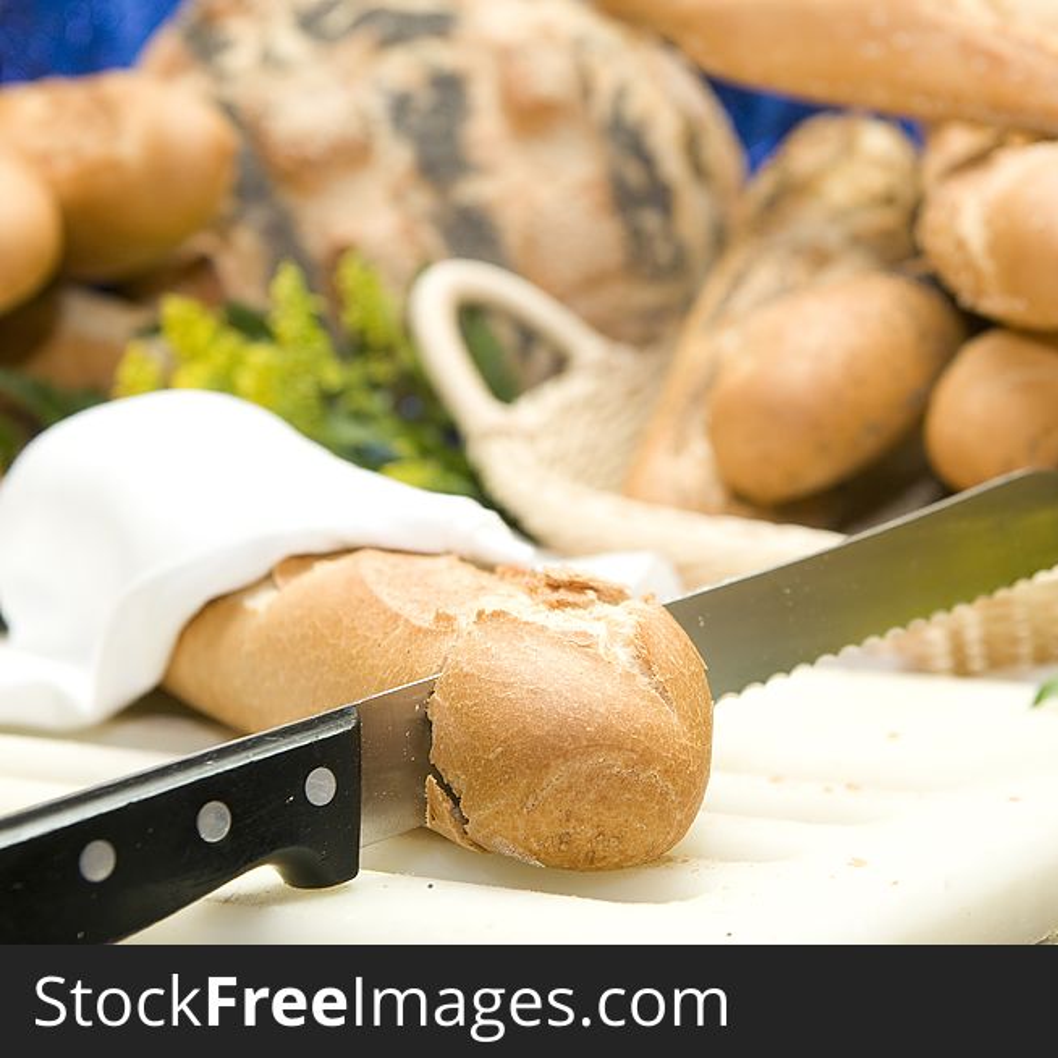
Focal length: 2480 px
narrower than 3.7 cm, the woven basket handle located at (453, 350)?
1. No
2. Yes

1.

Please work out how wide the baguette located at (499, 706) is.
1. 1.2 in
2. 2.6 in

2.

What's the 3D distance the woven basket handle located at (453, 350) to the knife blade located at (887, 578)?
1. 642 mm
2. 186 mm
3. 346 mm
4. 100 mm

3.

